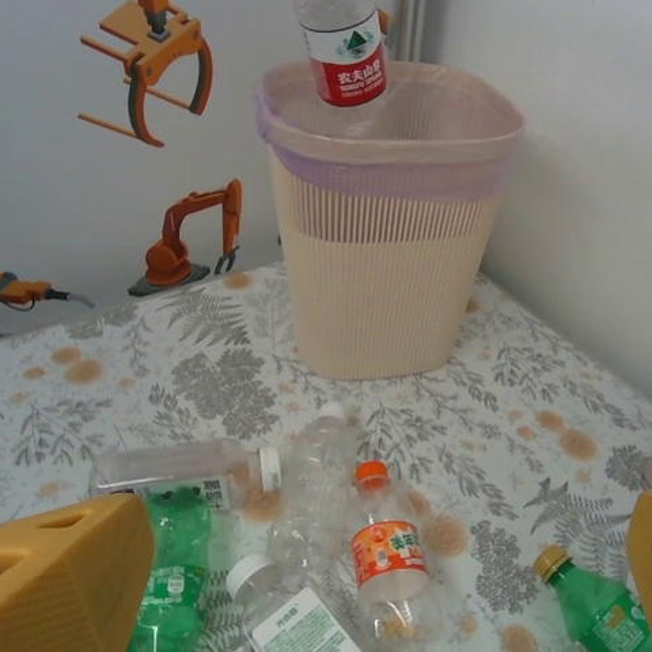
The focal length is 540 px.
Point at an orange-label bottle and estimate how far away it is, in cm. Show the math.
Location: (383, 546)
Endpoints: (353, 559), (418, 542)
Size in the image = √((418 - 353)² + (559 - 542)²) = 67 px
Actual size ≈ 5.4 cm
Distance = focal length × actual size / size in the image = 540 × 5.4 / 67 = 43.5 cm
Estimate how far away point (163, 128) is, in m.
0.690
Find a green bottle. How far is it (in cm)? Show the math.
Location: (605, 617)
Endpoints: (564, 618), (625, 586)
Size in the image = √((625 - 564)² + (618 - 586)²) = 69 px
Actual size ≈ 5.3 cm
Distance = focal length × actual size / size in the image = 540 × 5.3 / 69 = 41.5 cm
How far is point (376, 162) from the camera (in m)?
0.443
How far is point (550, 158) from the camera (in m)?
0.726
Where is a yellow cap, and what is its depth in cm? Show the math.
Location: (550, 560)
Endpoints: (537, 573), (562, 548)
Size in the image = √((562 - 537)² + (573 - 548)²) = 35 px
Actual size ≈ 2.9 cm
Distance = focal length × actual size / size in the image = 540 × 2.9 / 35 = 44.7 cm
